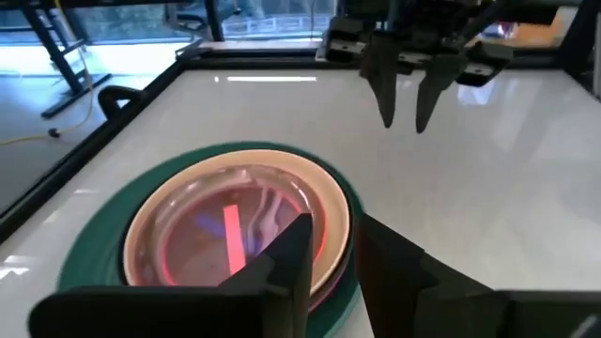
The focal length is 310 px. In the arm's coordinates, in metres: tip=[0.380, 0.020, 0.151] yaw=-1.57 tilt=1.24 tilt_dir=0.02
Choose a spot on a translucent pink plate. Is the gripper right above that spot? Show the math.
Translucent pink plate: pixel (230, 234)
Spot straight below the gripper: below the image
Offset right in the image ~ -0.081 m
Offset up in the image ~ 0.099 m
Image right, in the arm's axes = (cos(yaw), sin(yaw)) = (cos(-1.57), sin(-1.57)) = (0.001, -1.000)
Image up, in the arm's axes = (-sin(yaw), cos(yaw)) = (1.000, 0.001)
Move = offset right * image right + offset up * image up = -0.081 * (0.001, -1.000) + 0.099 * (1.000, 0.001) = (0.099, 0.081) m
New position = tip + move = (0.380, 0.020) + (0.099, 0.081) = (0.479, 0.101) m
Distance to move = sqrt(0.099**2 + 0.081**2) = 0.128 m
Lined up (within 0.02 m)? 0.128 >= 0.02, so no
